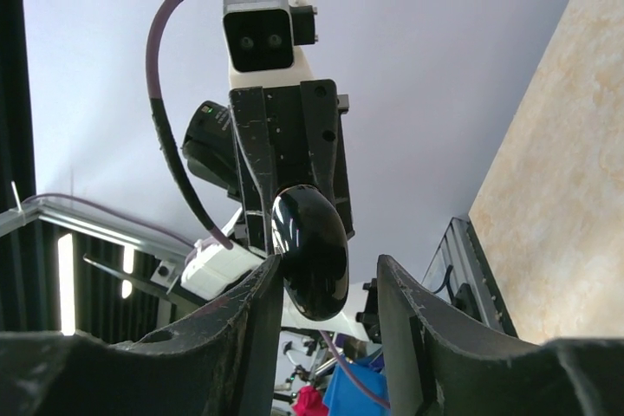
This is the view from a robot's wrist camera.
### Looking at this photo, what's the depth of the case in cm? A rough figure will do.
14

